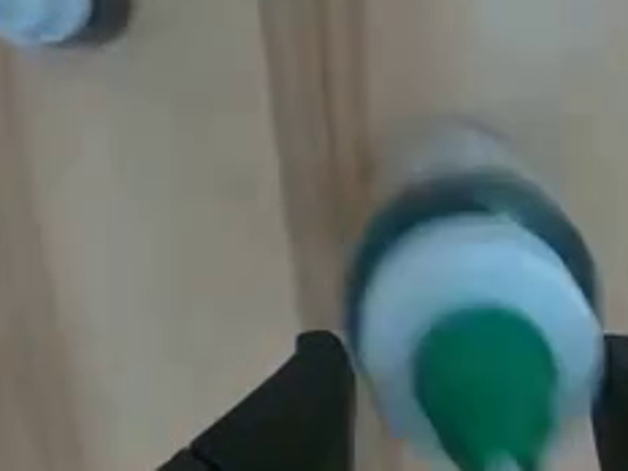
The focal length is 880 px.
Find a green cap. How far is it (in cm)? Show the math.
Position in the image: (485, 374)
Edge pixels: (418, 403), (553, 403)
Size in the image = 553 - 418 = 135 px
True size ≈ 1.4 cm
Depth = focal length × true size / size in the image = 880 × 1.4 / 135 = 9.1 cm
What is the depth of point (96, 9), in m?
0.176
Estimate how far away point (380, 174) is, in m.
0.192
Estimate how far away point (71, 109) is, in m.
0.191
